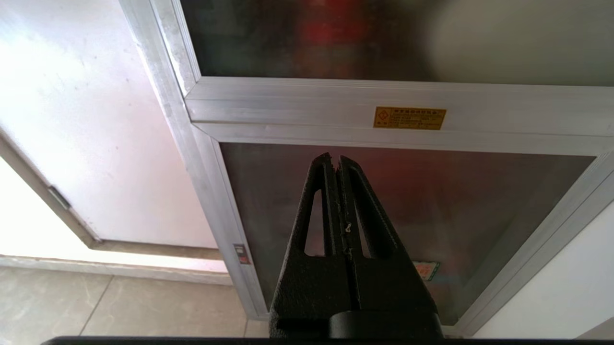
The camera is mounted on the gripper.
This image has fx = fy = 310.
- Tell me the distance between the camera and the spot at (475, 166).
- 460mm.
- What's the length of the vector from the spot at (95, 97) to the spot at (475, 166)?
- 793mm.
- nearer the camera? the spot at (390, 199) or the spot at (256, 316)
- The spot at (390, 199).
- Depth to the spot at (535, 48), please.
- 345mm.
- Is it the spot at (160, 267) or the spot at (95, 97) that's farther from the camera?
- The spot at (160, 267).
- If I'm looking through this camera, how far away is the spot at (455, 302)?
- 772mm.
